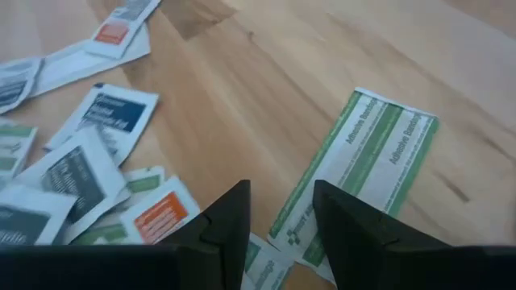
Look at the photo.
How far is the green-and-white packet near x=268, y=263 from the end effector fingertips? Tell me briefly.
Estimated at 0.039 metres.
Which way is the thin white packet near x=115, y=108, left or right of the gripper jaws? Tell me briefly.
Left, judging by the image.
the depth at the thin white packet near x=115, y=108? Tell me briefly.
Around 0.101 metres.
The thin white packet near x=115, y=108 relative to the end effector axis, up/down, as seen from the wrist camera? Tell me briefly.
Estimate: 0.034 metres up.
